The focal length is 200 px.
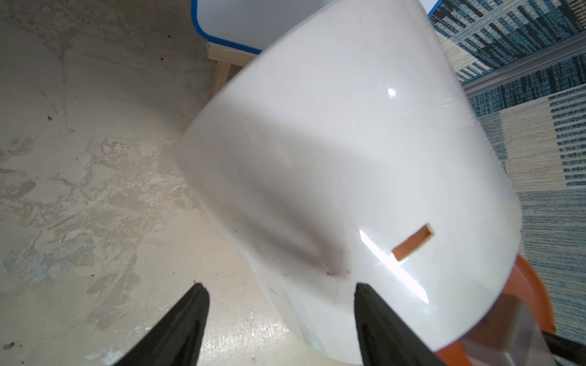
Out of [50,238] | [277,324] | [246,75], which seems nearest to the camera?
[246,75]

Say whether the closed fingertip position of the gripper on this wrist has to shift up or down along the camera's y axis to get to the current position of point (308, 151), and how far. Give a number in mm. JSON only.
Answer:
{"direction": "up", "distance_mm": 62}

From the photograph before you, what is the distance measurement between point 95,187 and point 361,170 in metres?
0.284

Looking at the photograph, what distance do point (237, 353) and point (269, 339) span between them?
0.153 ft

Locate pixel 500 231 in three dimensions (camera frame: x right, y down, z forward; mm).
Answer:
(120, 28, 114)

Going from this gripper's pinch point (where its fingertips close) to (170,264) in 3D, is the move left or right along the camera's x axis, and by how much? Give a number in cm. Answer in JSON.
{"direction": "left", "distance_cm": 14.3}

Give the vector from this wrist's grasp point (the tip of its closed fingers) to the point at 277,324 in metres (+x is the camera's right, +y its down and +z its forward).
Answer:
(-0.012, 0.153, 0.209)

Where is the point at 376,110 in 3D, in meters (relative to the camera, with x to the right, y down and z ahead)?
(0.041, -0.029, 0.092)

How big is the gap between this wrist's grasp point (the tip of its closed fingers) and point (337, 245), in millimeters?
32

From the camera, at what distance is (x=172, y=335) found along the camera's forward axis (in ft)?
0.211

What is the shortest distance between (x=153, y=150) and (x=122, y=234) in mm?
98

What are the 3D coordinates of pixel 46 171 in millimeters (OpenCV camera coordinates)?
(-251, -6, 214)

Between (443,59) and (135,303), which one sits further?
(135,303)

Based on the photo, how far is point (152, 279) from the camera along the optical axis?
24.3cm

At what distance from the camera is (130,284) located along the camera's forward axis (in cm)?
23.4

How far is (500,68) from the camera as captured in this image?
542mm

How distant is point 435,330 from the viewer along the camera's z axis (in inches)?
4.18

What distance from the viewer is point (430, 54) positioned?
102 millimetres

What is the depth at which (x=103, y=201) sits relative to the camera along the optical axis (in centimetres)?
23.2

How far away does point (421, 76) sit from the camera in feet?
0.321

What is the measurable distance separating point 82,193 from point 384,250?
0.299 m

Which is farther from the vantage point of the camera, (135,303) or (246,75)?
(135,303)

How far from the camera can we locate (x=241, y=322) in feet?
0.925

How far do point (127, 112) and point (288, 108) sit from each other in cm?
26.1

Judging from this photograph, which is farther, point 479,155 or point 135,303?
point 135,303

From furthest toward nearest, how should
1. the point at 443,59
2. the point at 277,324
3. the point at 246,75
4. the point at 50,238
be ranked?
1. the point at 277,324
2. the point at 50,238
3. the point at 443,59
4. the point at 246,75

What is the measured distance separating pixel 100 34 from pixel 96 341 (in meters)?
0.332
